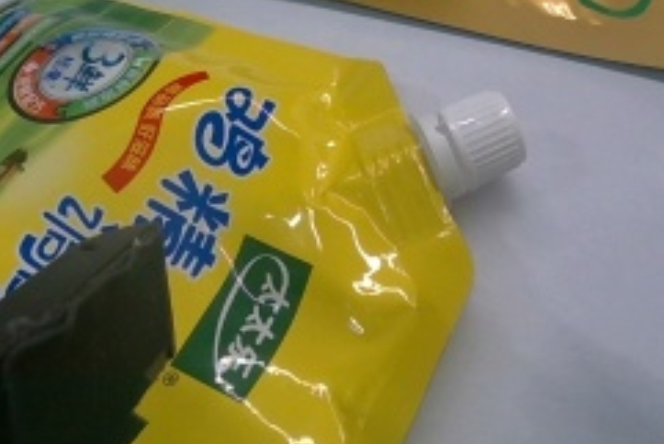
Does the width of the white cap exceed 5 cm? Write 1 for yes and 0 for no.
0
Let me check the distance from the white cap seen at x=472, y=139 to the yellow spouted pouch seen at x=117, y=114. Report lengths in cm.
~9.0 cm
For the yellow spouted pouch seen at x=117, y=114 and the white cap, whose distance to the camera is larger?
the yellow spouted pouch
